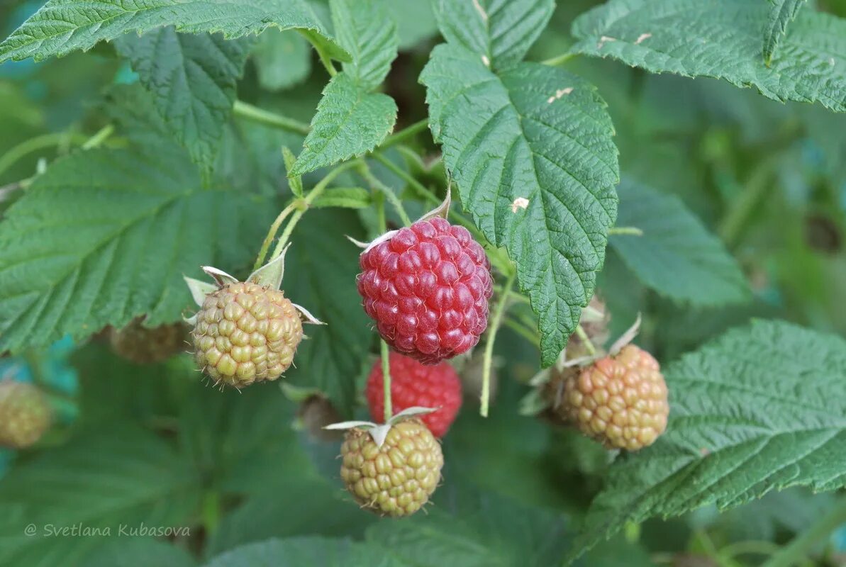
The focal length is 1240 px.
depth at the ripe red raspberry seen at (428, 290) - 18.3 cm
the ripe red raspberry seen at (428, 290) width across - 2.1 cm
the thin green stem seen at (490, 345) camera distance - 20.7 cm
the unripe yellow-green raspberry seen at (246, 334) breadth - 1.6 cm
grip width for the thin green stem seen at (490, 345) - 0.1 cm
